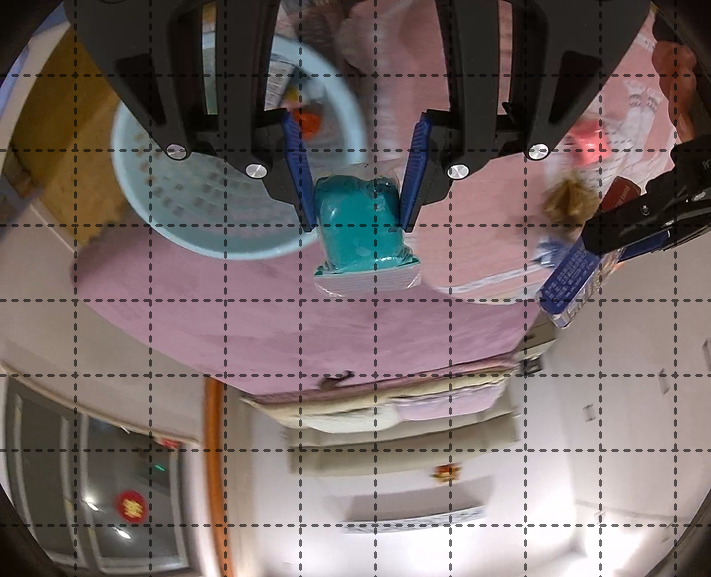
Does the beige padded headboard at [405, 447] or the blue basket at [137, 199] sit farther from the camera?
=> The beige padded headboard.
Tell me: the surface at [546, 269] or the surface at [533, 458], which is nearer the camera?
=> The surface at [546, 269].
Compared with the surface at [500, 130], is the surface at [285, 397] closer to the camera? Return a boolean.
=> False
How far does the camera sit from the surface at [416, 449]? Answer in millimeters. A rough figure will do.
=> 1777 millimeters.
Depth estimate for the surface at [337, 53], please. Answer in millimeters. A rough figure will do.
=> 255 millimeters.
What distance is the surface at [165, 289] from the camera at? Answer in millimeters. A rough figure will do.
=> 636 millimeters.
